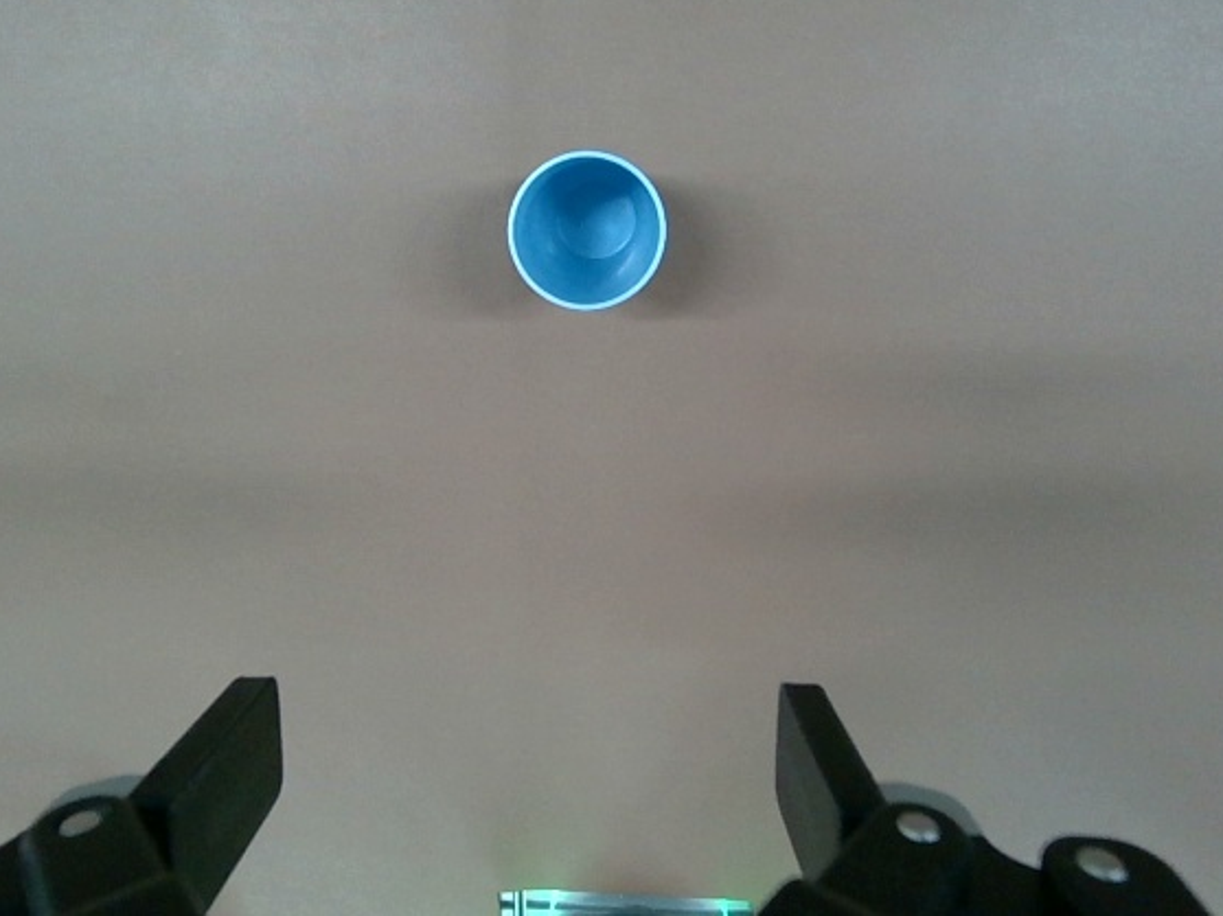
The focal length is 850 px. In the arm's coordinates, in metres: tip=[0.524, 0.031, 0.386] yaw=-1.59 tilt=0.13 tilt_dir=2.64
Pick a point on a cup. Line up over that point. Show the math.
Cup: at (584, 215)
Spot straight below the gripper: (607, 346)
Error right in the picture ≈ -0.014 m
Error up in the picture ≈ 0.082 m
Picture right, in the arm's axes = (cos(yaw), sin(yaw)) = (cos(-1.59), sin(-1.59)) = (-0.019, -1.000)
Picture up, in the arm's axes = (-sin(yaw), cos(yaw)) = (1.000, -0.019)
Move = error right × picture right + error up × picture up = -0.014 × (-0.019, -1.000) + 0.082 × (1.000, -0.019) = (0.082, 0.012) m
New position = tip + move = (0.524, 0.031) + (0.082, 0.012) = (0.606, 0.043) m
Distance to move = √(0.082² + 0.012²) = 0.083 m
Already lined up (within 0.02 m)? 0.083 ≥ 0.02, so no
